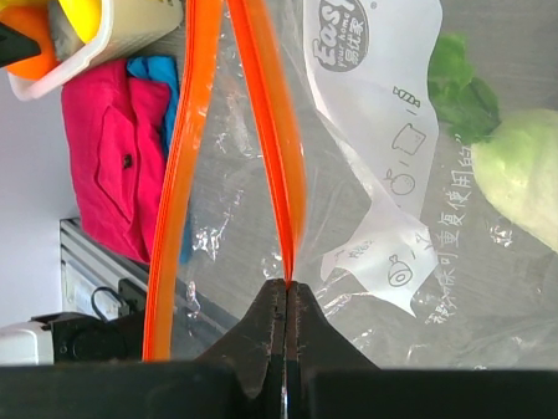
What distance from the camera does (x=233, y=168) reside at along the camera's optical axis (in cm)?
49.6

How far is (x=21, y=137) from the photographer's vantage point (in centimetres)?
74.2

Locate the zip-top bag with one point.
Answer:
(520, 72)

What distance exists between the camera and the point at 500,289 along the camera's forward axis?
1.046ft

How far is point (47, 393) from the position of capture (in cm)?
3.4

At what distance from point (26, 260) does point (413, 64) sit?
2.333 feet

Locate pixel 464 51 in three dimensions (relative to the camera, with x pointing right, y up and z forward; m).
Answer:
(0.121, 0.103, 0.318)

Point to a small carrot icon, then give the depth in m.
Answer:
(402, 96), 0.357 m

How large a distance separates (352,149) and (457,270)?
0.415 feet

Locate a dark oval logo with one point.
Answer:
(342,26)

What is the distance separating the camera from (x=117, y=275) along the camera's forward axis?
0.71 m

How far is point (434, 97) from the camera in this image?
0.34 meters

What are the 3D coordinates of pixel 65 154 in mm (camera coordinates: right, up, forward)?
(-343, 87, 797)

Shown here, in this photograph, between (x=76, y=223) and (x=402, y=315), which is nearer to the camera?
(x=402, y=315)

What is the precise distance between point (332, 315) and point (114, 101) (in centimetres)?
32.7

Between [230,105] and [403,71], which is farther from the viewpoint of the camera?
[230,105]

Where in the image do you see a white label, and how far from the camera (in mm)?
(383, 148), 374 mm

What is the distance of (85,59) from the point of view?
0.46 metres

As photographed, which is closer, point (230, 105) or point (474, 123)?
point (474, 123)

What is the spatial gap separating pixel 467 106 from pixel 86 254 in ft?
2.08

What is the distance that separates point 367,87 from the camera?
37.6 centimetres
